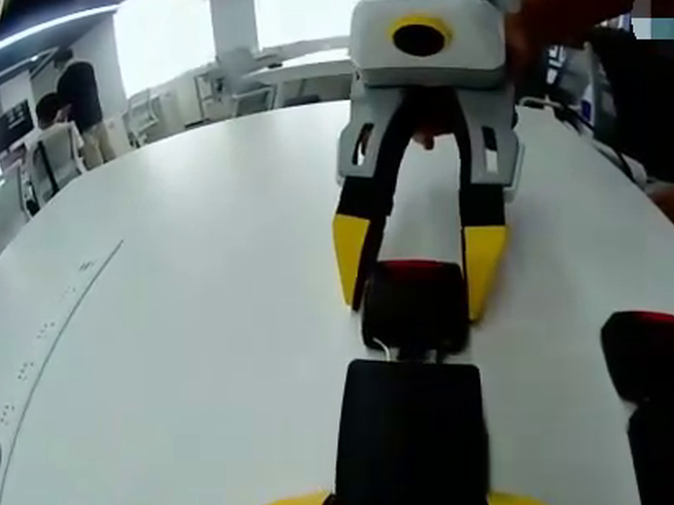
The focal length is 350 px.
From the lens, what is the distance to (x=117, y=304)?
0.779 ft

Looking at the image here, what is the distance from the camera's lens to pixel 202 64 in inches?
137.74

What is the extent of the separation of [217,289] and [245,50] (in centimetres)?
246.0

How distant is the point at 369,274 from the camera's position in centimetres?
17.4

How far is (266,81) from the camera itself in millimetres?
1747

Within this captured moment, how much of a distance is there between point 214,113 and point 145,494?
431.3 cm

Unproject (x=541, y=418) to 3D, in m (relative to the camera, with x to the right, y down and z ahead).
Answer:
(0.089, 0.070, 0.118)

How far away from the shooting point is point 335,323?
0.601ft

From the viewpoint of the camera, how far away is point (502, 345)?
0.506 feet

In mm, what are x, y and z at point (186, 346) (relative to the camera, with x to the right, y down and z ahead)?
(-92, 51, 187)

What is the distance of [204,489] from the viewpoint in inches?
4.65

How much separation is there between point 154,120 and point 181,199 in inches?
156.58

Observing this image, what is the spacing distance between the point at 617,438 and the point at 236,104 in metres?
2.16

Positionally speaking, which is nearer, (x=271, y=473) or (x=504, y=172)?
(x=271, y=473)

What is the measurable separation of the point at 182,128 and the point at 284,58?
1446 mm

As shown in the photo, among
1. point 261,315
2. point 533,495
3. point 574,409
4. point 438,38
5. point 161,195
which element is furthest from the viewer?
point 161,195

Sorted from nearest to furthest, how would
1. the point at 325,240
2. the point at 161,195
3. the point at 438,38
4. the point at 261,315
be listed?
1. the point at 438,38
2. the point at 261,315
3. the point at 325,240
4. the point at 161,195

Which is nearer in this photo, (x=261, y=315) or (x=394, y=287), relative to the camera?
(x=394, y=287)

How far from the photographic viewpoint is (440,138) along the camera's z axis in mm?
403

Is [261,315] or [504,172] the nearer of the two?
[504,172]

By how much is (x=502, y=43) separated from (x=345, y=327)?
171 mm

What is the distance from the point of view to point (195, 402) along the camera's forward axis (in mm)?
155

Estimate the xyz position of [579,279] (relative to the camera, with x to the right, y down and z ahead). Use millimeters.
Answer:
(154, 10, 182)
